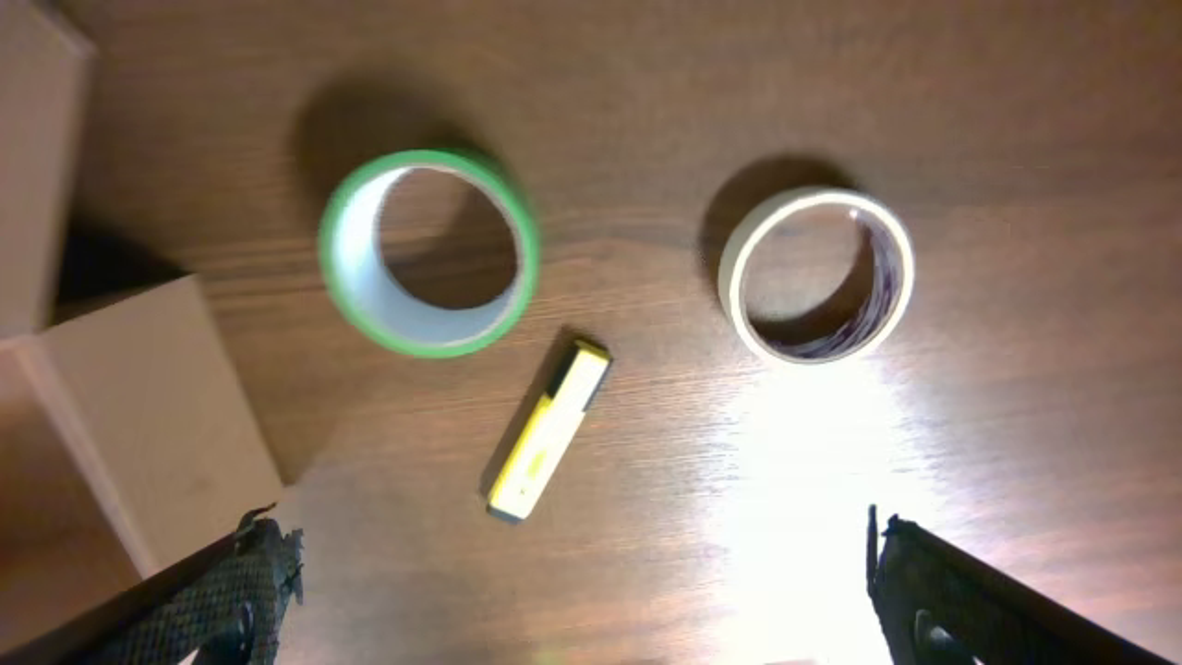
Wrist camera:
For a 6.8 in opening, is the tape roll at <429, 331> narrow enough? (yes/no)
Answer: yes
